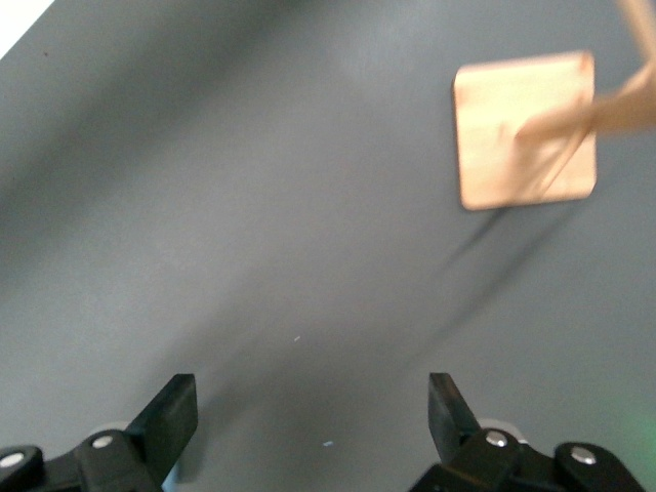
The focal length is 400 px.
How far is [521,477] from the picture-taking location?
0.316 ft

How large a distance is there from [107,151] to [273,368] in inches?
13.85

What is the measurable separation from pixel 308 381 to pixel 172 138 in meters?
0.360

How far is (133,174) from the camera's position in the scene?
19.60 inches

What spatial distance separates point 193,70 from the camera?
475mm

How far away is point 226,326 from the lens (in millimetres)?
528

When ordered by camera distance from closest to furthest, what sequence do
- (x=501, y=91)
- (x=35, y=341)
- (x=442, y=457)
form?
1. (x=442, y=457)
2. (x=501, y=91)
3. (x=35, y=341)

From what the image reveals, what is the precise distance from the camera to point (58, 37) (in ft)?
1.553

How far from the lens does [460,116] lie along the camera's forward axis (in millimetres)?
462

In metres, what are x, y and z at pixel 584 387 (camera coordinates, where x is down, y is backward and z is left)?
(0.188, -0.527, -0.340)

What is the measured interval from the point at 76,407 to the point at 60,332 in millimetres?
111

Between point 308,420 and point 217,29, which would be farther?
point 308,420

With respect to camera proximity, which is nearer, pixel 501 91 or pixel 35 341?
pixel 501 91

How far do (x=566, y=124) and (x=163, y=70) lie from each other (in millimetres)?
447

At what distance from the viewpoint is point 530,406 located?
533 millimetres

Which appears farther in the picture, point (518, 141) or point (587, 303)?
point (587, 303)

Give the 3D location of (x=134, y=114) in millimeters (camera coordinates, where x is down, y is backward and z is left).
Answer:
(-164, -485, 242)

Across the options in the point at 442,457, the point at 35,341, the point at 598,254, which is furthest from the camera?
the point at 35,341

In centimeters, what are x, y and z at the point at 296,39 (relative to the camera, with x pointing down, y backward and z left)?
(-24.6, -46.5, 4.0)

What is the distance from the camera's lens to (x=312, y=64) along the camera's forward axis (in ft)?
1.540

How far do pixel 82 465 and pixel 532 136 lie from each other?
1.573 ft

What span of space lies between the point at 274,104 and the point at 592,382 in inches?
21.68

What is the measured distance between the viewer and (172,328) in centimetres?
53.1
